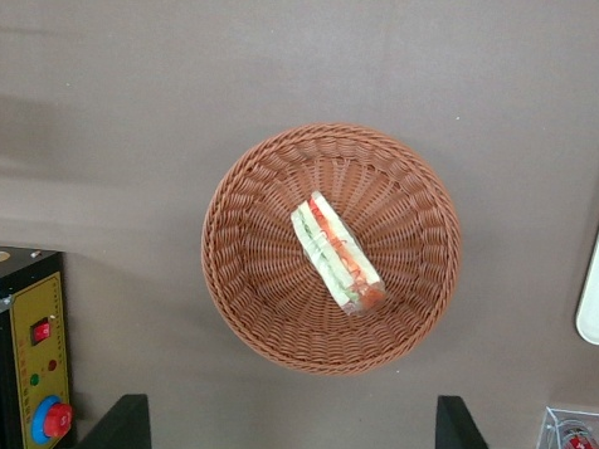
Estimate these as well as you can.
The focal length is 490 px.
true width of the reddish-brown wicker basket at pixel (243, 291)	0.292 m.
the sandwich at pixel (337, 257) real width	0.052 m.
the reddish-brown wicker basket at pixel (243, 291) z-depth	0.597 m.
